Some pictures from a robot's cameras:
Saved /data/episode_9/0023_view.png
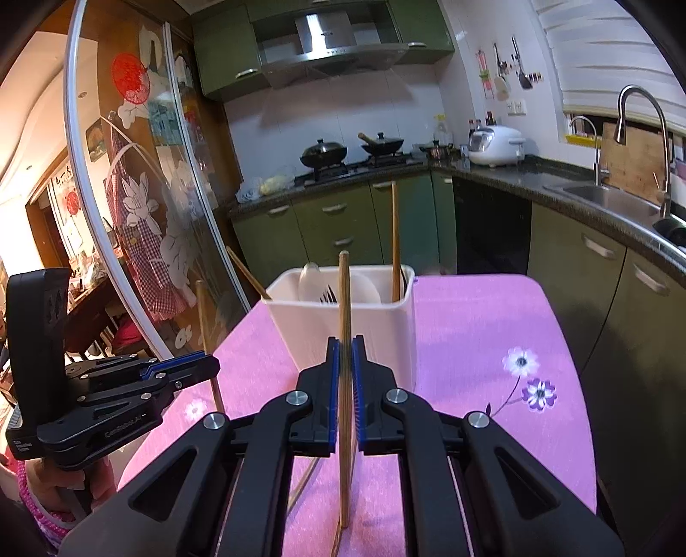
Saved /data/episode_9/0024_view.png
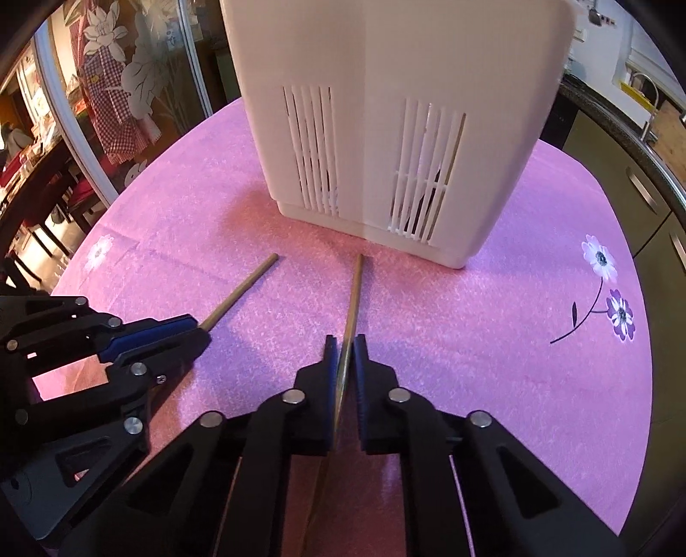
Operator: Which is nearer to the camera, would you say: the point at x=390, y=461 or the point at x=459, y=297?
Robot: point at x=390, y=461
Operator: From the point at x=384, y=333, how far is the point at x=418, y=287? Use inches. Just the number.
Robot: 1.4
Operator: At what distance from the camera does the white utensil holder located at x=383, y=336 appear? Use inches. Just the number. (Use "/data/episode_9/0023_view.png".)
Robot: 8.6
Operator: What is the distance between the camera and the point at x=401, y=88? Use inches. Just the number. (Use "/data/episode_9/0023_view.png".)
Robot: 65.5
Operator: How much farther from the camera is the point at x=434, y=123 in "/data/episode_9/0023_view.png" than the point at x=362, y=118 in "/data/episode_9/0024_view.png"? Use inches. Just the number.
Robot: 67.5
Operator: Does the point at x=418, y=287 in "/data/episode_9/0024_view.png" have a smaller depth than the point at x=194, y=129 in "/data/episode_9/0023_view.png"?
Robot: yes
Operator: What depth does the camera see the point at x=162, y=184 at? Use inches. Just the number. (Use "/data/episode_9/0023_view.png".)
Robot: 34.1
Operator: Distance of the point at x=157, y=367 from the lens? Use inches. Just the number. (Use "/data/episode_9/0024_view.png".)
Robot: 3.6
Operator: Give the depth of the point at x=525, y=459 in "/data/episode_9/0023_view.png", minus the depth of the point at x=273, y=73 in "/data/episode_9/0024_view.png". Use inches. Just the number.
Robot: -1.5
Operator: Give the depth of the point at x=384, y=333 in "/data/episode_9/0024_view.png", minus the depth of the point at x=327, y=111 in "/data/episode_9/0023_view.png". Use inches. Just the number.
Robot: -62.3
